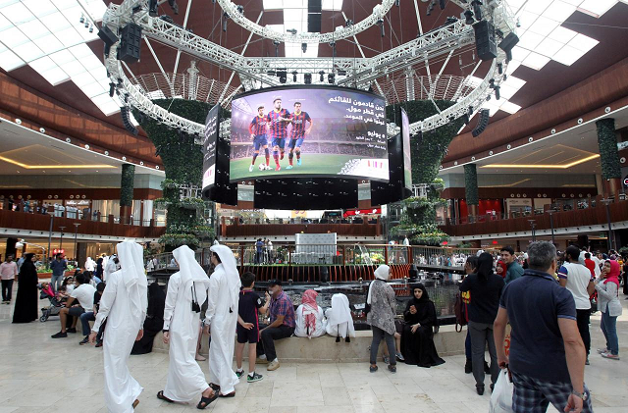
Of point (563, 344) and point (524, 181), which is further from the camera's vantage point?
point (524, 181)

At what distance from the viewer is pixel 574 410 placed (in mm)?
2043

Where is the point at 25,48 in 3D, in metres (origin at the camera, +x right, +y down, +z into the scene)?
(-13.75, -7.52, 19.58)

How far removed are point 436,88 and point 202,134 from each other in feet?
40.1

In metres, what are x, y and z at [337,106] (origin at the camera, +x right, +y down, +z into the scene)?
(0.73, -3.16, 12.97)

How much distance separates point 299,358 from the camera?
5.57m

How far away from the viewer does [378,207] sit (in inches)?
1478

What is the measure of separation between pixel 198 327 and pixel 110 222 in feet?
90.6

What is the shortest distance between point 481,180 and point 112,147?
101 ft

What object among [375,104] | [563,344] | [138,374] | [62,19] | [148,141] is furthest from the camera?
[148,141]

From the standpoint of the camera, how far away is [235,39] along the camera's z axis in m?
20.8

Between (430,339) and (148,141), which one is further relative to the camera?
(148,141)

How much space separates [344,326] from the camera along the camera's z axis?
557 cm

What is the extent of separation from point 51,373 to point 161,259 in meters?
12.2

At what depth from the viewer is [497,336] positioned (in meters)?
2.58

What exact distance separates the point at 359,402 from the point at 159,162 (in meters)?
32.4

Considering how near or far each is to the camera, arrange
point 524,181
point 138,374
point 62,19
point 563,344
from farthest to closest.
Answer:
point 524,181 → point 62,19 → point 138,374 → point 563,344

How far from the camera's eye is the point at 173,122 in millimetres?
18047

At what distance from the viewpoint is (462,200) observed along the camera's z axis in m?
37.6

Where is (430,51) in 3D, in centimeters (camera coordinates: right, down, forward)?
(388, -518, 1373)

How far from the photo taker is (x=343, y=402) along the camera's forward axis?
13.3 feet

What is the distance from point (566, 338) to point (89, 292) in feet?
24.9
